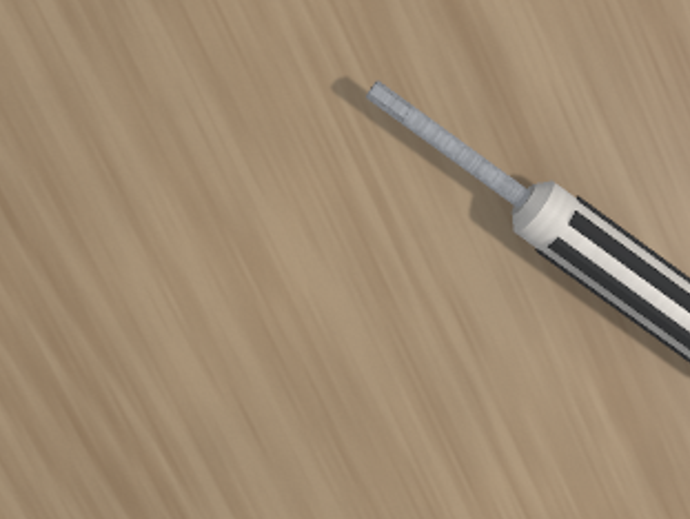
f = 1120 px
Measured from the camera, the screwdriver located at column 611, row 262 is 10.1 inches away.
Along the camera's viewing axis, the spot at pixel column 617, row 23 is 10.5 inches out.
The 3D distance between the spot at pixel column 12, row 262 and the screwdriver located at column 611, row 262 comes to 5.5 inches.
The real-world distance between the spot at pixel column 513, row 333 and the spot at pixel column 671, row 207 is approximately 1.9 inches.
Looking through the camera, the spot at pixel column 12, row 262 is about 10.3 inches away.
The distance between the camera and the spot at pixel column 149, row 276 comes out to 10.4 inches.
